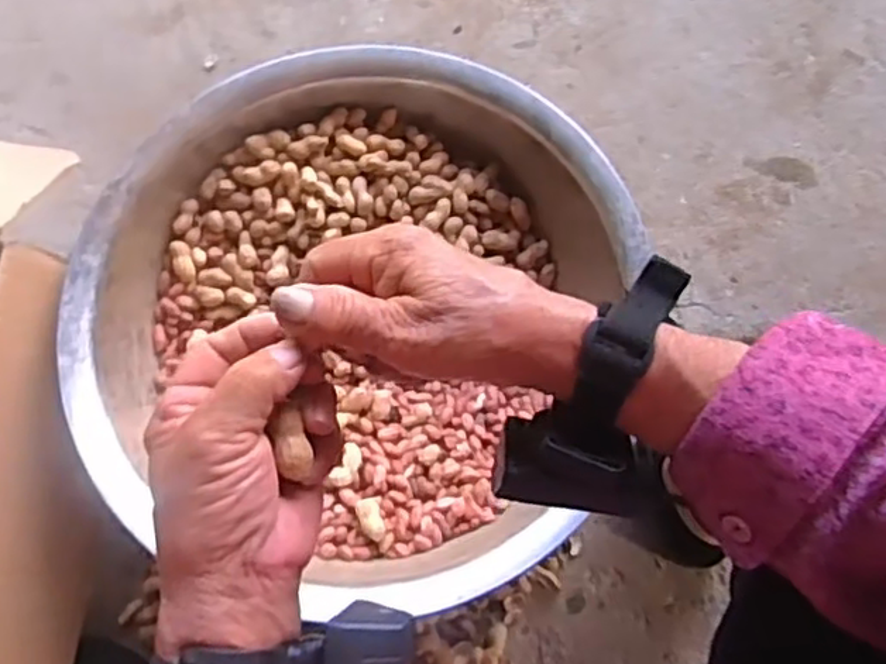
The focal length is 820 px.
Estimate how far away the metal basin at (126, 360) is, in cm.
65.7
